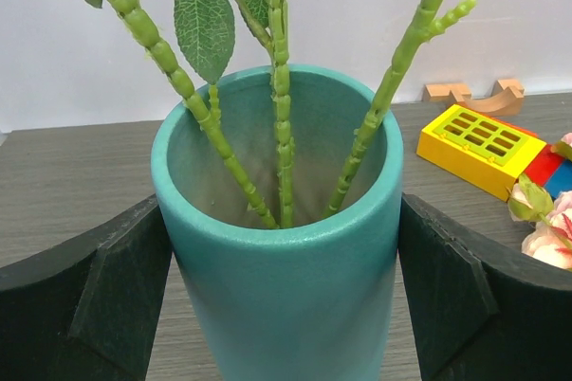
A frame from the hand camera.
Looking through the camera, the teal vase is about 10 cm away.
